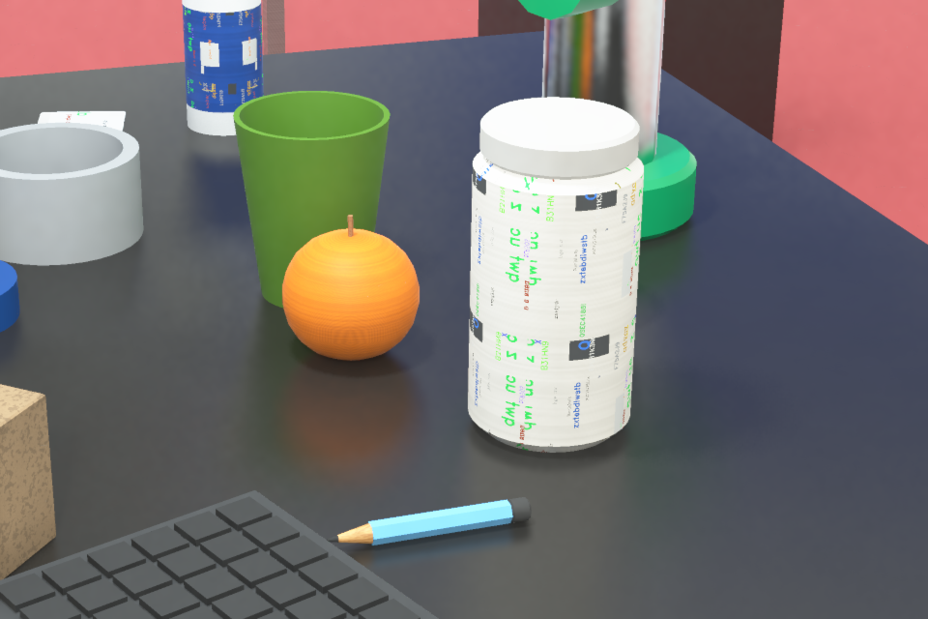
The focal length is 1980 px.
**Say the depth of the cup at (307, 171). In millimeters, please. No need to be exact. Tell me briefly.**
Maybe 956 mm.

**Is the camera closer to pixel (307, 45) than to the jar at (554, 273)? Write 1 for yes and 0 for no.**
0

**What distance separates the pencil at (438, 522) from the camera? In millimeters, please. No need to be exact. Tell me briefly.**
That's 792 mm.

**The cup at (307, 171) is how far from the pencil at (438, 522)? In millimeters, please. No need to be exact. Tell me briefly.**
Straight line: 233 mm.

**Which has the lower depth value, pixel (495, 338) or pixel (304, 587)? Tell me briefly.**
Pixel (304, 587), it seems.

